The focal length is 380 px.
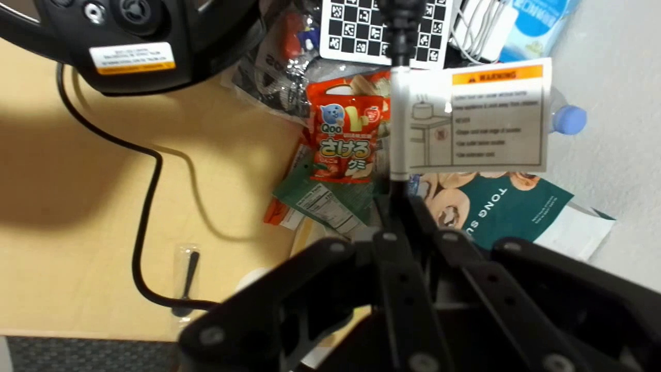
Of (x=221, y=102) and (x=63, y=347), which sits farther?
(x=63, y=347)

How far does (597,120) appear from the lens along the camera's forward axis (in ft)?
1.840

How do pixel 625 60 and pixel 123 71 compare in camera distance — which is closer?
pixel 123 71

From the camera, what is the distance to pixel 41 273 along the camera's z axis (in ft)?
1.907

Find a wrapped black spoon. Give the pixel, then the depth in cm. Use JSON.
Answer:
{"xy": [191, 274], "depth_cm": 65.7}

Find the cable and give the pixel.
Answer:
[137,253]

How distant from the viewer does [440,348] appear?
73mm

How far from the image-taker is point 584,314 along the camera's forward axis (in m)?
0.104

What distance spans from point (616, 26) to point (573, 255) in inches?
14.08

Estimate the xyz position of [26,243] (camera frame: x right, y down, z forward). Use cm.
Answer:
(-45.2, 8.3, 55.8)

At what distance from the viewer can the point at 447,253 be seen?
0.397 feet

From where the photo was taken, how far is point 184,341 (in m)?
0.083

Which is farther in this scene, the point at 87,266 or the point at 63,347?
the point at 63,347

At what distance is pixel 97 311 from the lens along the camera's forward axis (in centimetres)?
63.3

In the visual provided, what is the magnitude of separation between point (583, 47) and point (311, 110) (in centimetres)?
45.4

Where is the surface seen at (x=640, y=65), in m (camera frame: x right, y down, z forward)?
(0.431, -0.171, 0.532)

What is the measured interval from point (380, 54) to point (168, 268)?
489 mm

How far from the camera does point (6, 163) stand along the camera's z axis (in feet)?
1.676

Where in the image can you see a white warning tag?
(480, 119)

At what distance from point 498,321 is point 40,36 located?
1.063ft
